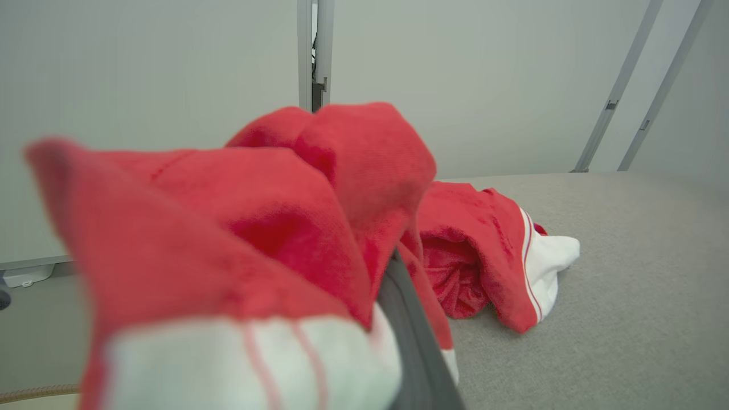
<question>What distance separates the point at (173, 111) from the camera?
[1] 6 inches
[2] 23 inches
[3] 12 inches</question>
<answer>[2]</answer>
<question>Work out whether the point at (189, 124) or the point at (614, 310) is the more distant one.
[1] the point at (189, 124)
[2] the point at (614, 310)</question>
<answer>[1]</answer>
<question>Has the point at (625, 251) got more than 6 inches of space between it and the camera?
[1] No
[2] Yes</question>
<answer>[2]</answer>
